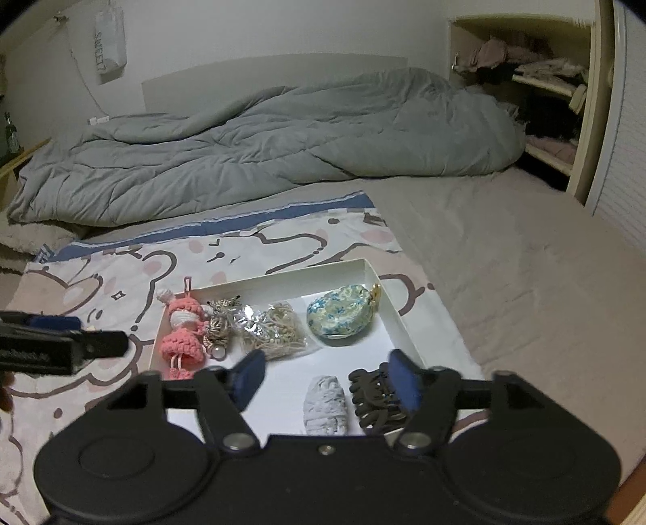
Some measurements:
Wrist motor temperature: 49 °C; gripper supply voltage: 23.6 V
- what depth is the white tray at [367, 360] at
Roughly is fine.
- About 14 in.
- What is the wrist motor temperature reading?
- 49 °C
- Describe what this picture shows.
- A black gripper is in front of a shallow white box of small items, including a pink crocheted figure and a blue and gold ornament, on a patterned cloth on a bed with a grey comforter.
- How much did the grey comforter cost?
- The photo doesn't show what the comforter cost, so I can't tell.
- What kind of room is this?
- A bedroom
